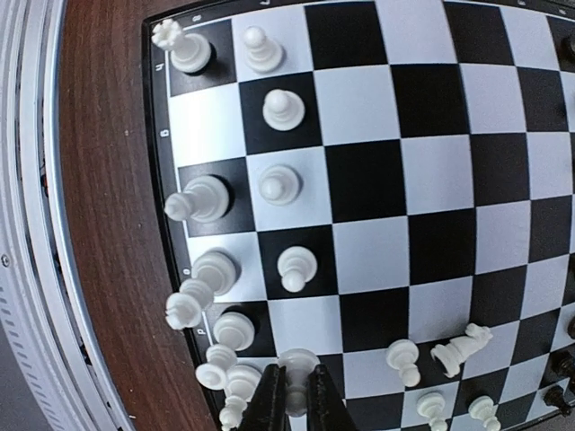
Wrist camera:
sensor-to-spot at pixel column 341, row 180 distance: 12 cm.
less depth (the spot at pixel column 329, row 380 vs the spot at pixel column 162, row 140): The spot at pixel column 329, row 380.
the spot at pixel column 75, row 35 z-depth: 14 cm.
lens-to-spot at pixel column 362, row 358 distance: 13 cm.
camera-to-spot at pixel column 539, row 174 distance: 11 cm.
the spot at pixel column 442, row 190 z distance from camera: 12 cm.
